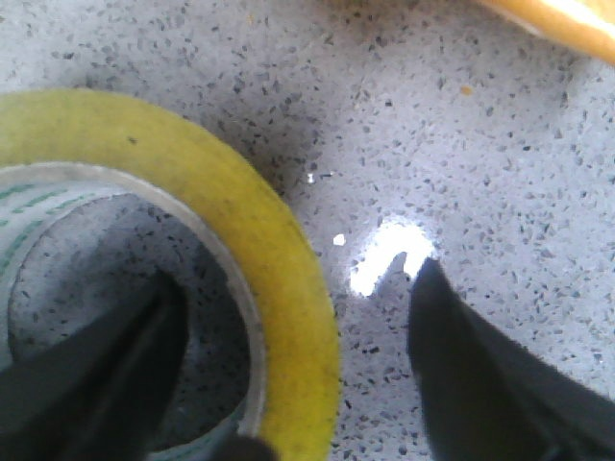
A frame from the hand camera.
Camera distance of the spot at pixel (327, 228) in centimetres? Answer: approximately 14.1 centimetres
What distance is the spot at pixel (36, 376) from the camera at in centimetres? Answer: approximately 7.2 centimetres
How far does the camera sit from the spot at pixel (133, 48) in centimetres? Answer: approximately 14.4 centimetres
